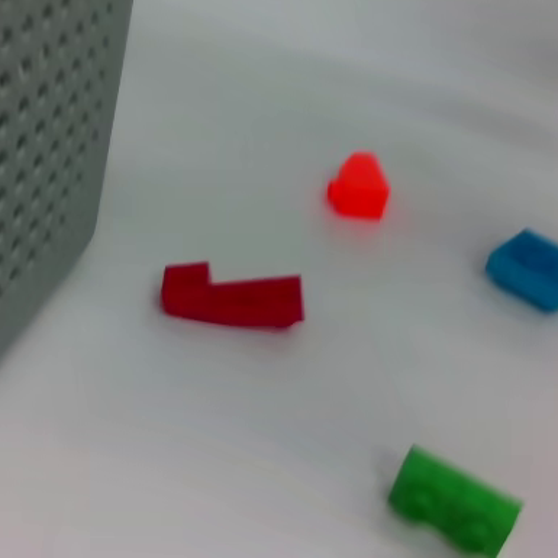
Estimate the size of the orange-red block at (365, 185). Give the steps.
Physical size ≈ 2.4 cm
Edges: (331, 181), (389, 188)
Size in the image = √((389 − 331)² + (188 − 181)²) = 58 px
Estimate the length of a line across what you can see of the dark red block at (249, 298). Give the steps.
Physical size ≈ 4.8 cm
Edges: (163, 285), (302, 307)
Size in the image = √((302 − 163)² + (307 − 285)²) = 141 px
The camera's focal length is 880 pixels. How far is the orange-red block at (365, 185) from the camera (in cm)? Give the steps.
Distance from the camera = focal length × physical size / size in the image = 880 × 2.4 / 58 = 36.4 cm
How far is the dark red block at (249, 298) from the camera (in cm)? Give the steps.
Distance from the camera = focal length × physical size / size in the image = 880 × 4.8 / 141 = 30.0 cm
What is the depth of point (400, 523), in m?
0.244
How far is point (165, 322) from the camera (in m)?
0.299
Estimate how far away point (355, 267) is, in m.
0.346
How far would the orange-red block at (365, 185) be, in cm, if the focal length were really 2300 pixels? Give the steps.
Distance from the camera = focal length × physical size / size in the image = 2300 × 2.4 / 58 = 95.2 cm
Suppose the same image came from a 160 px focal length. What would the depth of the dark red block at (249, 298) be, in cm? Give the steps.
Distance from the camera = focal length × physical size / size in the image = 160 × 4.8 / 141 = 5.4 cm
